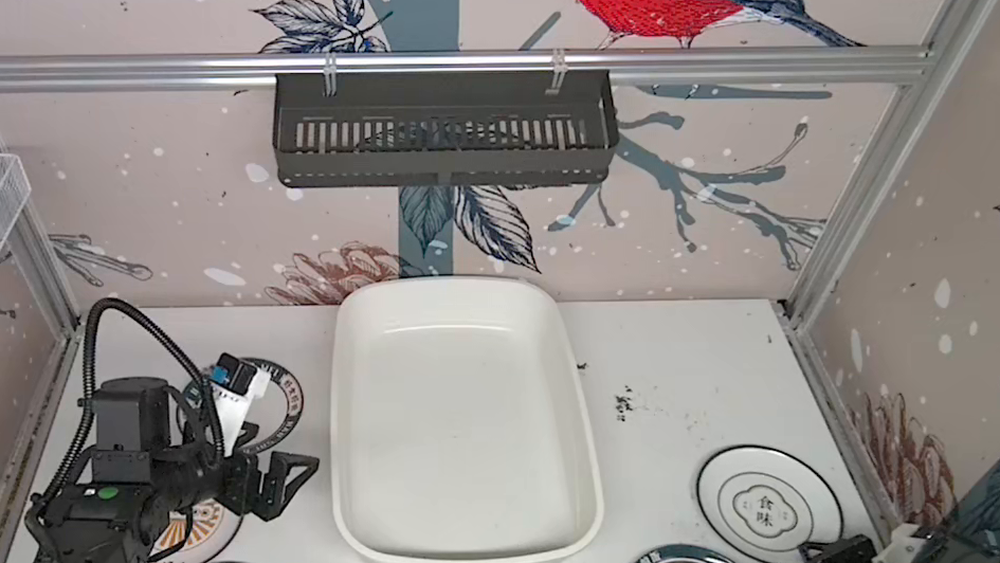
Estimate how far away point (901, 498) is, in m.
1.04
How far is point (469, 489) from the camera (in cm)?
101.4
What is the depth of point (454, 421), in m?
1.08
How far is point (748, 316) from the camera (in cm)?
122.2
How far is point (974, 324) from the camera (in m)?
0.88
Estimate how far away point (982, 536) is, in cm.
88.0
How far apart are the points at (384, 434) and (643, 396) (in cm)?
38.6
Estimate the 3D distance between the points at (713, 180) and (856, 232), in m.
0.23
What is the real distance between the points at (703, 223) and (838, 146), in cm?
19.7
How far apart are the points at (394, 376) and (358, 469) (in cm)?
17.9
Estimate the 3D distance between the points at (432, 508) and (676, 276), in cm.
57.5
